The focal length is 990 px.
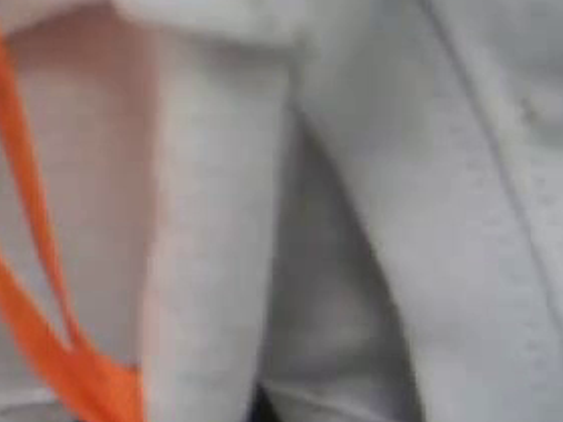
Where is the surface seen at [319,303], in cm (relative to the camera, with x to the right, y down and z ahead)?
(0.4, 1.1, 11.4)

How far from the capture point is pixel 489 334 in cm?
11.1

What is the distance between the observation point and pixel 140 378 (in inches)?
3.87

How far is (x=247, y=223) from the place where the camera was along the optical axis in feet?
0.302

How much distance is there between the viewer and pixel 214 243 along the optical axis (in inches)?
3.61

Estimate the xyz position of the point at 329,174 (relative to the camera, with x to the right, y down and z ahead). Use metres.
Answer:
(0.005, -0.004, 0.109)

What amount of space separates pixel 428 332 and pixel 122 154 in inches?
1.51

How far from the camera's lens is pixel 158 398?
9.5 centimetres

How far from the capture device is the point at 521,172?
0.109 m

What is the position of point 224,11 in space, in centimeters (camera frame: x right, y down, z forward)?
(-0.5, -1.7, 8.5)

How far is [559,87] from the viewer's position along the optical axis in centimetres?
10.7

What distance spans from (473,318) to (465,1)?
1.33 inches

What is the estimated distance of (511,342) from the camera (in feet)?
0.366

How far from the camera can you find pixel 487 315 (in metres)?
0.111
